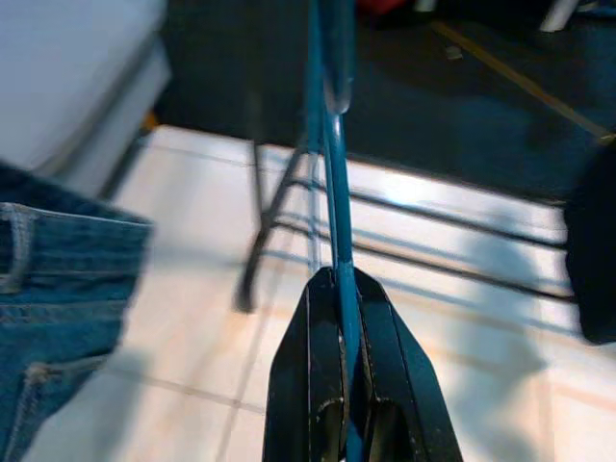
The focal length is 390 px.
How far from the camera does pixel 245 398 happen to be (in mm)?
683

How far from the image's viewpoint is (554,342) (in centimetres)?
77.9

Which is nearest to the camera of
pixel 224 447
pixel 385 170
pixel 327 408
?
pixel 327 408

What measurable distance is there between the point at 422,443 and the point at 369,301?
2.9cm

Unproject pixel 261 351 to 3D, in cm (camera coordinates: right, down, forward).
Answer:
(-8.9, 23.3, 72.7)

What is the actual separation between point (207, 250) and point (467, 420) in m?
0.59

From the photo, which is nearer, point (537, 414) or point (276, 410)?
point (276, 410)

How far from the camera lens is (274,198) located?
748 mm

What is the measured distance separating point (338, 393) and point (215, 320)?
73.1 centimetres

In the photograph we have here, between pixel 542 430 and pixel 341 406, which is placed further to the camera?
pixel 542 430

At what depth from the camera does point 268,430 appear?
0.07 meters

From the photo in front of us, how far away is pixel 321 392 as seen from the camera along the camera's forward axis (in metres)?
0.07

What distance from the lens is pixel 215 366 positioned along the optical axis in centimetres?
71.1

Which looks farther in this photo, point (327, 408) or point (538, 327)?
point (538, 327)

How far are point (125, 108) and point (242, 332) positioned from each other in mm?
503

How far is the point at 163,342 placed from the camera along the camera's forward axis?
28.73 inches

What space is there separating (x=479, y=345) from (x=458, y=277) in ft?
0.47

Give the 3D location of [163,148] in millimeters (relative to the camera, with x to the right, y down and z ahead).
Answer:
(-372, -199, 992)

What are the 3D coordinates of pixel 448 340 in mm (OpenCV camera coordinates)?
(270, 220, 755)

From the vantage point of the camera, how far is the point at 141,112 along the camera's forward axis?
84.9cm

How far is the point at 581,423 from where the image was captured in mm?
690

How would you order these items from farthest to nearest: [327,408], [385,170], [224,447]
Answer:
[385,170] > [224,447] > [327,408]

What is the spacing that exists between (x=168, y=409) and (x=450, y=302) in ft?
1.88
